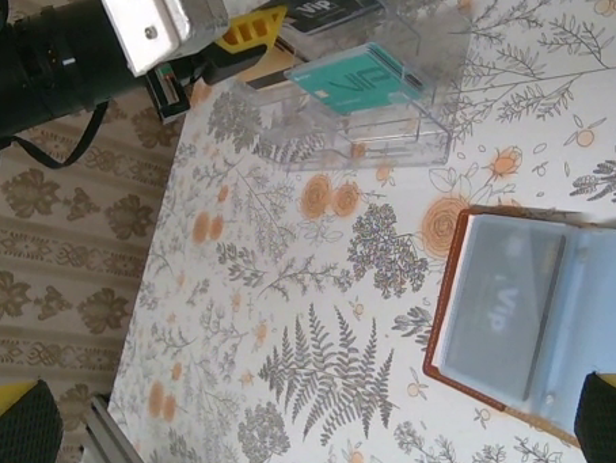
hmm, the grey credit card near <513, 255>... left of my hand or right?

Right for the grey credit card near <513, 255>.

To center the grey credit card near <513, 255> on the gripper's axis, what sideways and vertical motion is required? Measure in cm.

Go 10.8cm to the right and 7.6cm down.

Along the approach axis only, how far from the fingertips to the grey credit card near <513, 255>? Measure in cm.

I'd say 17.6cm.

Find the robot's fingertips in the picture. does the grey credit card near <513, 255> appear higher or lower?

The grey credit card near <513, 255> is higher in the picture.

